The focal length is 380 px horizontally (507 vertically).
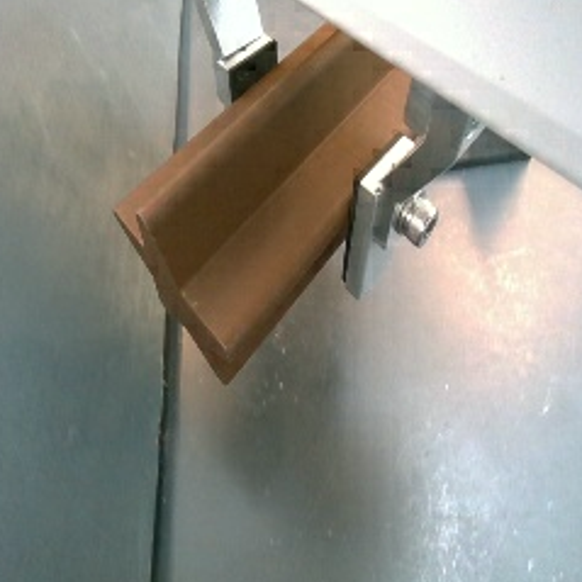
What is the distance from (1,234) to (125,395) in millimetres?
66

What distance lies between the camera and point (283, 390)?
179 mm

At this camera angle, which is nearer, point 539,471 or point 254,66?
point 254,66

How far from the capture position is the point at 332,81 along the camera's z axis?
133 millimetres

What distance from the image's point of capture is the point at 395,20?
0.204 feet

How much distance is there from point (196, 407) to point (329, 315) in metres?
0.074

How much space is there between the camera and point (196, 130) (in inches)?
10.25

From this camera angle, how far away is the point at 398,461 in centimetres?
16.4

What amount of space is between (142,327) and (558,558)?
185 millimetres

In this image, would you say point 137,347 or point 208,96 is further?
point 208,96

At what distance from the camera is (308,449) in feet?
0.549

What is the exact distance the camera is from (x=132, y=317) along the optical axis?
17.2cm

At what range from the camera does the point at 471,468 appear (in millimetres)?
162

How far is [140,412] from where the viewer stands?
15.8 centimetres

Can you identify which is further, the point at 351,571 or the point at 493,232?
the point at 493,232

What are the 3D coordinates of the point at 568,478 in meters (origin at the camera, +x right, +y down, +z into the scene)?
(0.117, 0.059, 0.160)

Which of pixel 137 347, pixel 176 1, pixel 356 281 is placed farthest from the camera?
pixel 176 1

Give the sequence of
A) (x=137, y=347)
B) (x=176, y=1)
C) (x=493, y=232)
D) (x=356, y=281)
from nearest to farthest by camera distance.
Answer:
1. (x=356, y=281)
2. (x=137, y=347)
3. (x=493, y=232)
4. (x=176, y=1)

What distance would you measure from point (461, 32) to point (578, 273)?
19.6 centimetres

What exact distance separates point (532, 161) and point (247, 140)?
0.211 m

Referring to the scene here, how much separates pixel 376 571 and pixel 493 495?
5.5cm

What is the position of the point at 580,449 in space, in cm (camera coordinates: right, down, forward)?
(12.6, 5.1, 16.5)

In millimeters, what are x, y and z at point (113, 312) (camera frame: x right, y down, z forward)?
(-78, 7, 166)
